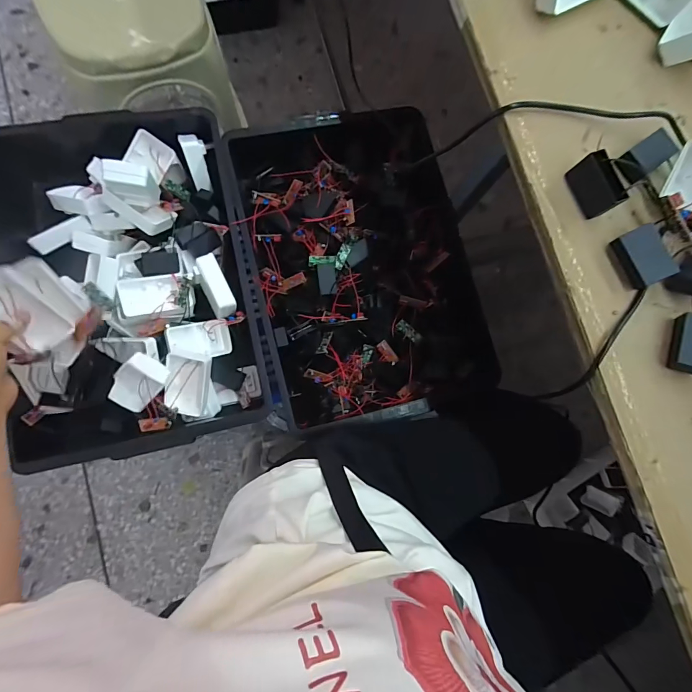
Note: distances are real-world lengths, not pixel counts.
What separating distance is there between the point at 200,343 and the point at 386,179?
420mm

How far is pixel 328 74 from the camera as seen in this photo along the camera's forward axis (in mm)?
1144

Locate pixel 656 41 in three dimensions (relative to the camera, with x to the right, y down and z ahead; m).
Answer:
(0.318, -0.312, 0.381)

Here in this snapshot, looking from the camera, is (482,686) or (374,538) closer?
(482,686)

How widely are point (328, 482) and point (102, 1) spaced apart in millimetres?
913

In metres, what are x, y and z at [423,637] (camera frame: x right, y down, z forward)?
(0.043, 0.162, 0.207)

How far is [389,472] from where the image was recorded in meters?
0.436

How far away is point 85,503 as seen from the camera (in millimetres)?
935

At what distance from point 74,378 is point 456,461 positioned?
0.590 m

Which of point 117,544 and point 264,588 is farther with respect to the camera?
point 117,544

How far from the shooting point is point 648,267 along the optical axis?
31.7cm

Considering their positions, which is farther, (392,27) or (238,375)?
(392,27)

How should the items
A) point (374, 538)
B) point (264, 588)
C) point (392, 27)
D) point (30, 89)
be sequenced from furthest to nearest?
point (392, 27)
point (30, 89)
point (374, 538)
point (264, 588)

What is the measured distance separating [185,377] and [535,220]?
48.1cm

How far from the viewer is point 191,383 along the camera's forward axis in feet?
1.789

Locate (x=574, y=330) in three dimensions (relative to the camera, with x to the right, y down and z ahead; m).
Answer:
(0.205, -0.014, 0.333)

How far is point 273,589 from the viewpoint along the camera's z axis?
270 mm

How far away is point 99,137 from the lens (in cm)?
59.9

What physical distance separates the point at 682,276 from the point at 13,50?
5.507 ft

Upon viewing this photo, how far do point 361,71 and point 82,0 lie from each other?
795 mm

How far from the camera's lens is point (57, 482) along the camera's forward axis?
3.079ft

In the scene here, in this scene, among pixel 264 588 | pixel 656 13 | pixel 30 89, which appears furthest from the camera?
pixel 30 89

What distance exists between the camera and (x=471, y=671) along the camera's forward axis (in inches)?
8.33
